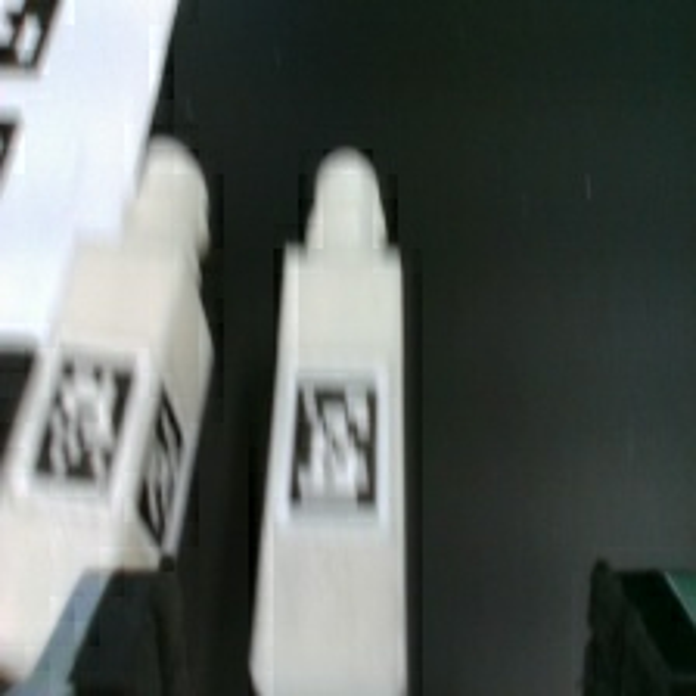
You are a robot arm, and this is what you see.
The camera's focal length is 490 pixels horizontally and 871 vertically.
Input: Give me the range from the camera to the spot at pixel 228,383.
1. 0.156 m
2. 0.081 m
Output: 1.
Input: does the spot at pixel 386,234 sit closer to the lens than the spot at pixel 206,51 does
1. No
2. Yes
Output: 2.
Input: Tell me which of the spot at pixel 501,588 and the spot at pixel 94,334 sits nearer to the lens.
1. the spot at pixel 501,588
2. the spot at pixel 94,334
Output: 2.
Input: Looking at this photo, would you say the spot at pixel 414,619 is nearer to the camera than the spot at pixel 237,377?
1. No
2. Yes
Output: 2.
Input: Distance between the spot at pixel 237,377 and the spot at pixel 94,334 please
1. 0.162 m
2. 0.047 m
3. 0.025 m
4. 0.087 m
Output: 2.
